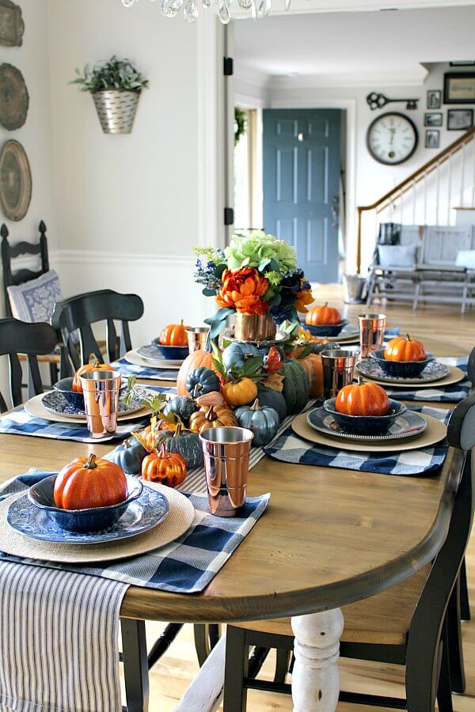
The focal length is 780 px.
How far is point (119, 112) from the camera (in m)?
4.320
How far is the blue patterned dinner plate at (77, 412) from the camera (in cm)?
191.4
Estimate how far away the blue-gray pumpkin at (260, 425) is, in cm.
164.7
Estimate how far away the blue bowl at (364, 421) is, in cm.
169.5
